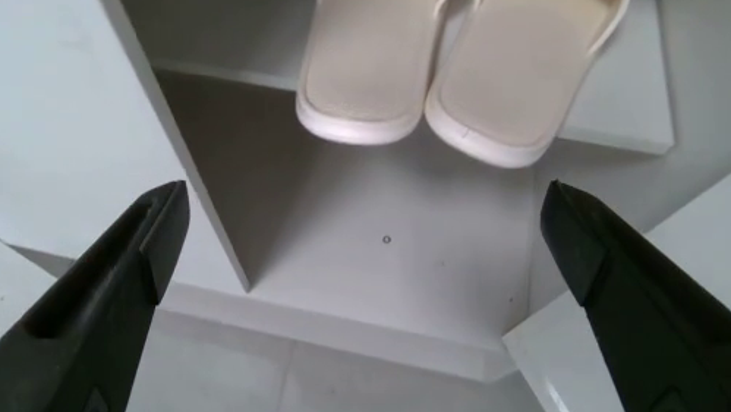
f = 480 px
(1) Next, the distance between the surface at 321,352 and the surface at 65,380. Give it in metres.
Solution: 0.537 m
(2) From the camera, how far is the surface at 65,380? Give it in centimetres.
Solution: 6.7 cm
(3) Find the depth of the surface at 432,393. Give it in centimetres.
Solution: 56.9 cm
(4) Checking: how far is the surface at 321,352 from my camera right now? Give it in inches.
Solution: 22.9 in
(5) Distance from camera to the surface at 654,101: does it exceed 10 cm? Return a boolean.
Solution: True
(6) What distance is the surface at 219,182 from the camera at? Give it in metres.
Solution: 0.506 m
